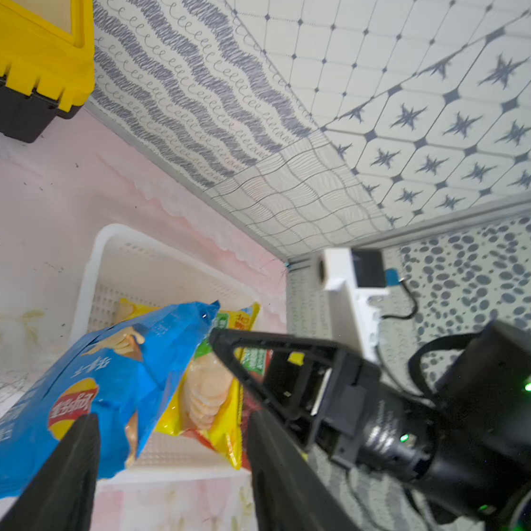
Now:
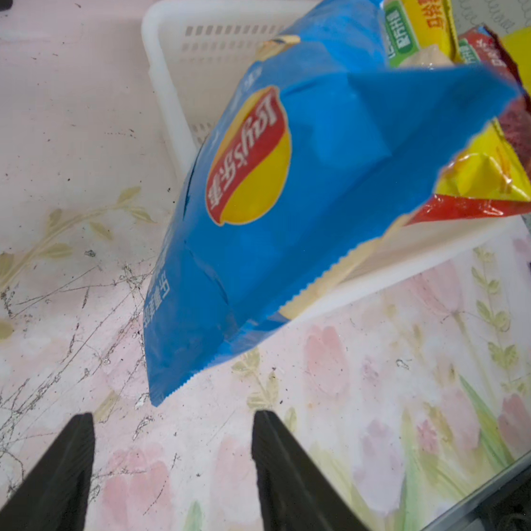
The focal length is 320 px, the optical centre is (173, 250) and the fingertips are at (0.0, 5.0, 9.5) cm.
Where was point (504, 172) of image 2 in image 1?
[230, 445]
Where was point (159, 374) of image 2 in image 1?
out of view
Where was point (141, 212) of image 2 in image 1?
[33, 333]
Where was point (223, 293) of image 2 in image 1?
[32, 465]
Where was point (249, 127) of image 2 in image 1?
[80, 398]
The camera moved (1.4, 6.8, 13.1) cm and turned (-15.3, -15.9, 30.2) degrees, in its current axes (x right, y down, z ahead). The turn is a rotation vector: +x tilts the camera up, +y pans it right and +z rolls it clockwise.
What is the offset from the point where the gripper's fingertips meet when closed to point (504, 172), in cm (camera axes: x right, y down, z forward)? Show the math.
Same point in image 1: (230, 445)
Lens distortion: small, but non-square pixels can throw off triangulation
Depth by eye ≈ 18.9 cm
Right of the camera ≈ 19.6 cm
Down from the camera ≈ -4.3 cm
From the fingertips = (right, down, depth) - fingertips = (19.6, -4.3, 18.9) - (0.0, 5.0, 9.5) = (19.6, -9.3, 9.4) cm
Between the fingers? no
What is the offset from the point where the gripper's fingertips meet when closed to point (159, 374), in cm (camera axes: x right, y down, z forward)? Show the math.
Same point in image 1: out of view, so can't triangulate
Depth by eye ≈ 16.2 cm
Right of the camera ≈ -0.7 cm
Down from the camera ≈ 5.9 cm
From the fingertips = (right, down, depth) - fingertips = (-0.7, 5.9, 16.2) - (0.0, 5.0, 9.5) = (-0.7, 0.9, 6.7) cm
Between the fingers? no
